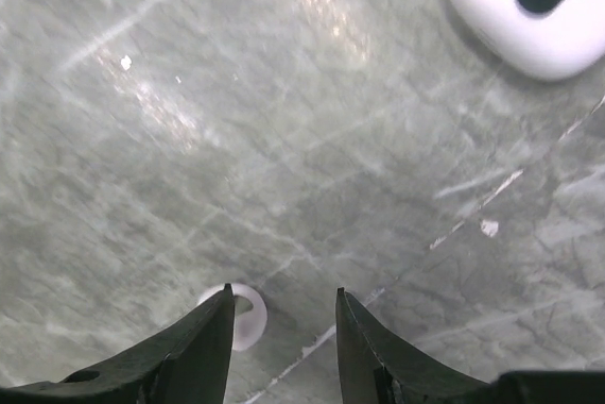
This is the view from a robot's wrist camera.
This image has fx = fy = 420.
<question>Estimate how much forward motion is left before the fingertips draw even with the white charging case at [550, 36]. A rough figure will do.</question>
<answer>0.03 m</answer>
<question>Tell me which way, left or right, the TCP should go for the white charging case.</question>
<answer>right</answer>
